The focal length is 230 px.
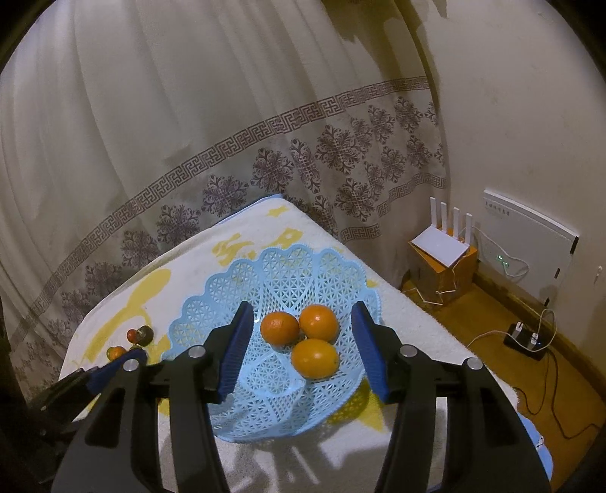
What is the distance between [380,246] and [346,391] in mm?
682

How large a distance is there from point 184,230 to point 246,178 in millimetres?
233

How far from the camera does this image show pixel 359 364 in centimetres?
15.3

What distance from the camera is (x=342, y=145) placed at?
57.0cm

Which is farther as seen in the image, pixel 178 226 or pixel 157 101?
pixel 178 226

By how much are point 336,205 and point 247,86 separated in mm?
434

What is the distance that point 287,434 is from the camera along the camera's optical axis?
0.107 m

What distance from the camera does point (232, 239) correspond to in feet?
1.467

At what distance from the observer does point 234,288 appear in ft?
0.921

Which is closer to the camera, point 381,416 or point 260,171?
point 381,416

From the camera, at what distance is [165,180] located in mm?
526

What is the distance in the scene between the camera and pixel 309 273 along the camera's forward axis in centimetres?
26.5

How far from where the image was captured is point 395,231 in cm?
89.1

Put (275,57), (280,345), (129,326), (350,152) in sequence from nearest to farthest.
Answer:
(280,345), (129,326), (275,57), (350,152)

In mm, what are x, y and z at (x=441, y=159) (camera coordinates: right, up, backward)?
(539, 342, -726)

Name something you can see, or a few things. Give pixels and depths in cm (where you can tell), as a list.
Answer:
- patterned curtain (189, 152): 52.4 cm
- light blue lace-pattern basket (303, 266)
- orange box (466, 273): 79.8 cm

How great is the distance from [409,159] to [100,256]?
1.123 metres

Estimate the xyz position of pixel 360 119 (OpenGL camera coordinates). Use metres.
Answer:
(0.186, 0.400, -0.625)
